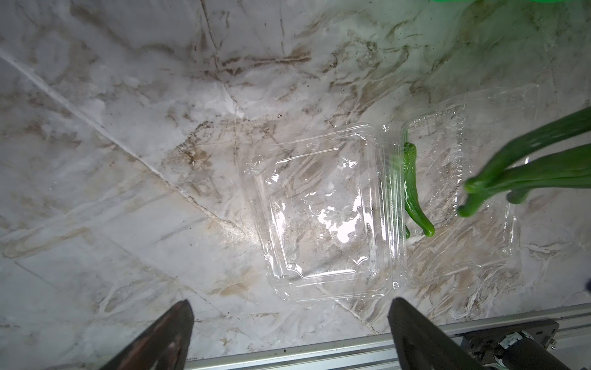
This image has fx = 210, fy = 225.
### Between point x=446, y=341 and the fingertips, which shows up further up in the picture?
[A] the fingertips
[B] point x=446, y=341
A

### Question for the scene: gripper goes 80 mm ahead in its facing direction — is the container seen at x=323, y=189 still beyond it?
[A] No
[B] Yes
B

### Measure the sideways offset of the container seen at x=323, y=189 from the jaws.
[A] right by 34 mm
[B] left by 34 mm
A

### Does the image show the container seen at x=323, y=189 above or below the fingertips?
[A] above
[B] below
A

